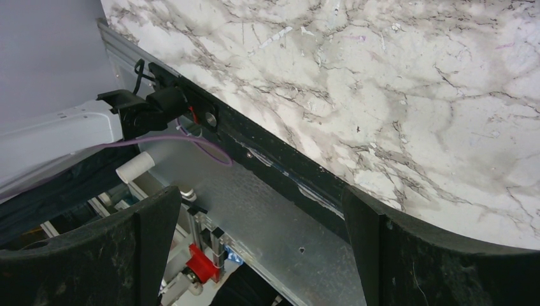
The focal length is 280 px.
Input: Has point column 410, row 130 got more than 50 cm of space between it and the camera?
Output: Nope
